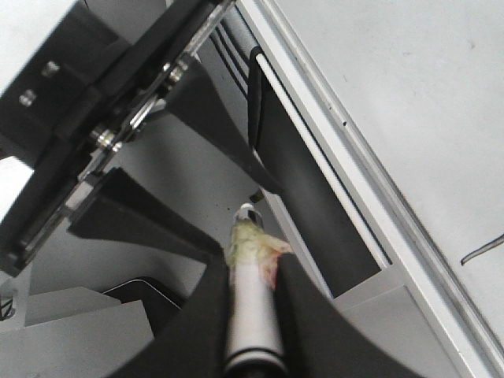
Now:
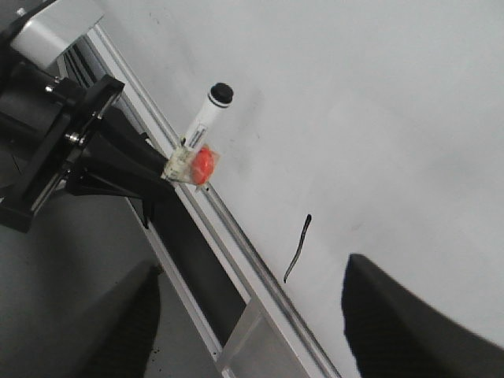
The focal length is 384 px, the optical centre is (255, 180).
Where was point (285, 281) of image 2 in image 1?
[463, 264]
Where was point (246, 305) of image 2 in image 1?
[382, 269]
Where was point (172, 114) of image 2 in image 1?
[300, 18]
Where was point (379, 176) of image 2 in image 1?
out of view
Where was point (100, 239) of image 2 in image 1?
[202, 162]
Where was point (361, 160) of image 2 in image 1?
out of view
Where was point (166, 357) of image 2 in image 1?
hidden
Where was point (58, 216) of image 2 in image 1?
[163, 137]
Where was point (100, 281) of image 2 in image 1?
[203, 203]
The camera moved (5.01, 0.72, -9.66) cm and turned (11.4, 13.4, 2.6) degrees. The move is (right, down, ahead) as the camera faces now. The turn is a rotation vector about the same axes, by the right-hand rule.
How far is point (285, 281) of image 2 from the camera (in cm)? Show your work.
Same point in image 1: (463, 264)
Lens distortion: small
With the camera's turn undone = (463, 264) rotated by (-11.4, -13.4, -2.6) degrees = (372, 329)
Shift in x = 372 - 285 = 87 px
Pixels from centre = 372 - 255 = 117 px
Depth = (focal length · move right - pixels from centre · move ahead) / shift = (384 · 5.01 - 117 · (-9.66)) / 87 = (1923.84 - (-1130.22)) / 87 = 3054.06 / 87 = 35.1 cm
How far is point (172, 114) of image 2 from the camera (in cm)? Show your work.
Same point in image 1: (300, 18)
Lens distortion: small
With the camera's turn undone = (300, 18) rotated by (-11.4, -13.4, -2.6) degrees = (204, 102)
Shift in x = 204 - 172 = 32 px
Pixels from centre = 204 - 255 = -51 px
Depth = (focal length · move right - pixels from centre · move ahead) / shift = (384 · 5.01 - (-51) · (-9.66)) / 32 = (1923.84 - 492.66) / 32 = 1431.18 / 32 = 44.7 cm
